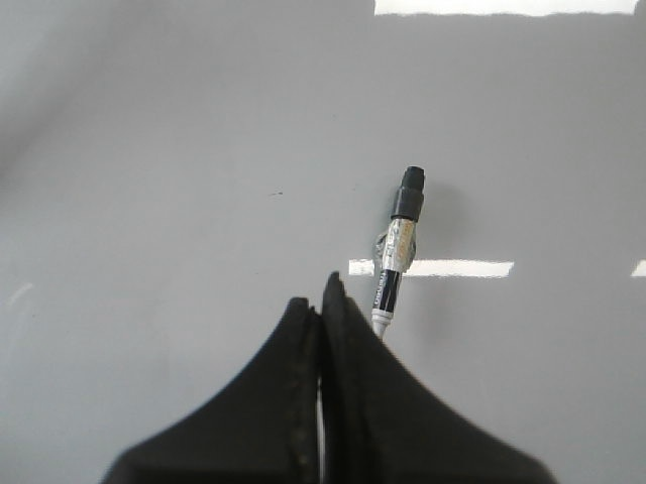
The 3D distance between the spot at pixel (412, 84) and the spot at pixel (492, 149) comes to 81 millimeters.
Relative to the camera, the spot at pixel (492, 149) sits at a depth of 387 millimeters.
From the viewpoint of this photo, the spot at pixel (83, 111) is 387 millimeters away.
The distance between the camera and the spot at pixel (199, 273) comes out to 366 millimeters.
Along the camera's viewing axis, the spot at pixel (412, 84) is 396 millimeters out.
